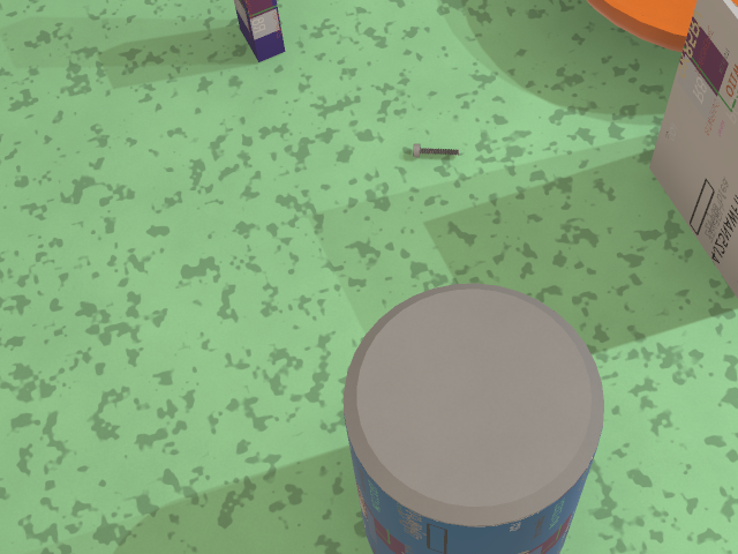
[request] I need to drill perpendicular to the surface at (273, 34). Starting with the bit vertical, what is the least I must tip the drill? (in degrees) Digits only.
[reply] 90
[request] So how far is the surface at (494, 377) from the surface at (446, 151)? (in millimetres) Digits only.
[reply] 183
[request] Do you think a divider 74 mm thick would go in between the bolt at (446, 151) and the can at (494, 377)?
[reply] Yes.
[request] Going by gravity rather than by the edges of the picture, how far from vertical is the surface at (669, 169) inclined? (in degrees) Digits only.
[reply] 0
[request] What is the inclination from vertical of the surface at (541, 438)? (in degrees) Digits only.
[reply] 90
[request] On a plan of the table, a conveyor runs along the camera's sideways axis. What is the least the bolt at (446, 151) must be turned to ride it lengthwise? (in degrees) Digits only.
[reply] 5
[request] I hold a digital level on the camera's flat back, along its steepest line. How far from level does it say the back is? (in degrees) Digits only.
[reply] 28
